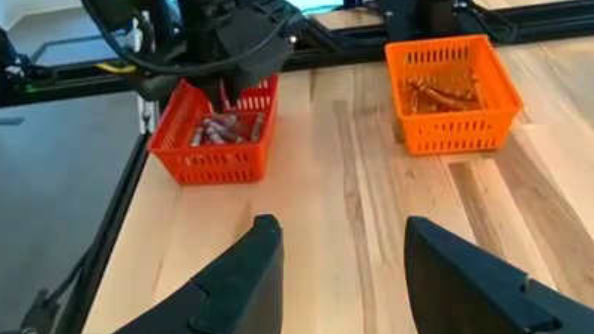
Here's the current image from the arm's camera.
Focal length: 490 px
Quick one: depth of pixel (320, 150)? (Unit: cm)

51.5

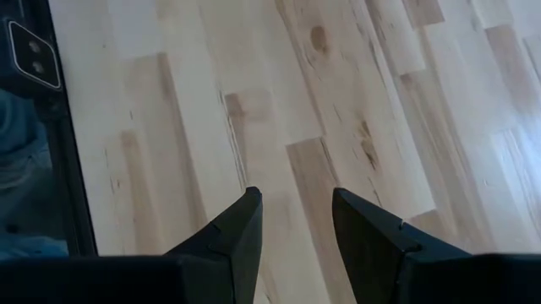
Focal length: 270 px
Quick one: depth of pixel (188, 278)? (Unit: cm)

3.5

